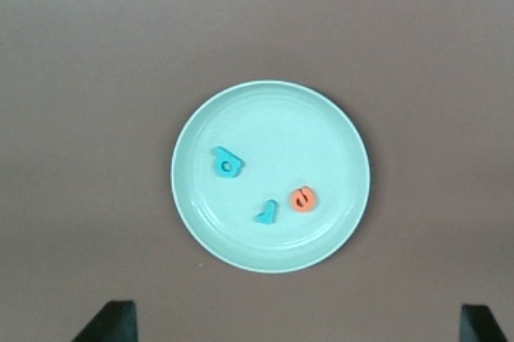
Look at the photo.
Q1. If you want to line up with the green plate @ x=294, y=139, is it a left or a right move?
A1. Left.

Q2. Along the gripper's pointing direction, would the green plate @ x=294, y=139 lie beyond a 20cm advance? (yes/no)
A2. Yes.

